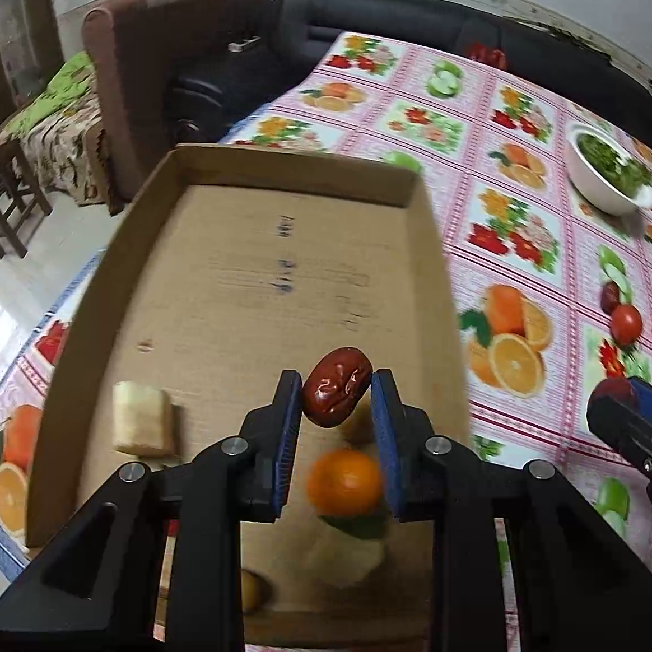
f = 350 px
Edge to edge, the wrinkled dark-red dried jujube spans 0.020 meters.
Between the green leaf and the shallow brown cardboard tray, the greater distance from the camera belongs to the shallow brown cardboard tray.
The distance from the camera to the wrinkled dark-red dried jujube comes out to 0.115 meters.
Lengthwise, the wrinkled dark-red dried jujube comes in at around 0.031 meters.
